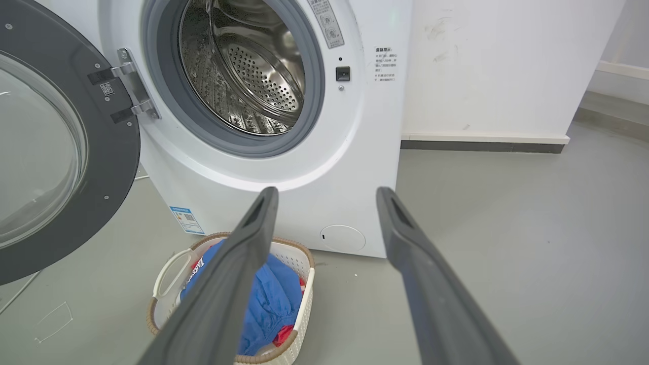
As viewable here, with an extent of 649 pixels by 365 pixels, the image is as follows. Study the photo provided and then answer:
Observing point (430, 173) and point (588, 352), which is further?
point (430, 173)

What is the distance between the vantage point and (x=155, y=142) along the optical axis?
0.56 m

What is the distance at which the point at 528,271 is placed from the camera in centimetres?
60.6

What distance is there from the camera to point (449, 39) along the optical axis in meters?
0.82

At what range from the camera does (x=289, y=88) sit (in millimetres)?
803

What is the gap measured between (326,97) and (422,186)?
61.7 cm

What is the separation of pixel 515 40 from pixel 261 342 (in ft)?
3.67

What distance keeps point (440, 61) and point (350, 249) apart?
0.72m

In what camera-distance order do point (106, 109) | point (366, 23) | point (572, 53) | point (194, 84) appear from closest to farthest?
point (366, 23) → point (106, 109) → point (194, 84) → point (572, 53)

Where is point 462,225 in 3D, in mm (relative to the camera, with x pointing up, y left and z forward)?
(-136, -424, 743)

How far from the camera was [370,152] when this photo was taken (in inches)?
17.73

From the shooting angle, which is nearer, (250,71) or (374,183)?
(374,183)

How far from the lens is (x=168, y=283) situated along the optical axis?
50.6cm

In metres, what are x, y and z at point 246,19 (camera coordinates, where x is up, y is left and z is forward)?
(0.454, 0.209, 0.696)

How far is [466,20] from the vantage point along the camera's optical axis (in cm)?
77.4

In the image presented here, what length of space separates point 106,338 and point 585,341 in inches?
41.76

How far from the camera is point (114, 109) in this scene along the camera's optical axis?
45.9cm

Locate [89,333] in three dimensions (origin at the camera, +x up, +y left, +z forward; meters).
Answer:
(-0.377, 0.565, 0.580)

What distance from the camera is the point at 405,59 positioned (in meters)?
0.34

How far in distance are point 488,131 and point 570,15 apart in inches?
16.52

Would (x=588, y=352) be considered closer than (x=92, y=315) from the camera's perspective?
Yes

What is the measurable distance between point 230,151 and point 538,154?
3.768ft

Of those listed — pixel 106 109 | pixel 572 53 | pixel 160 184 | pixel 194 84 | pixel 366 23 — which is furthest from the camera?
pixel 572 53
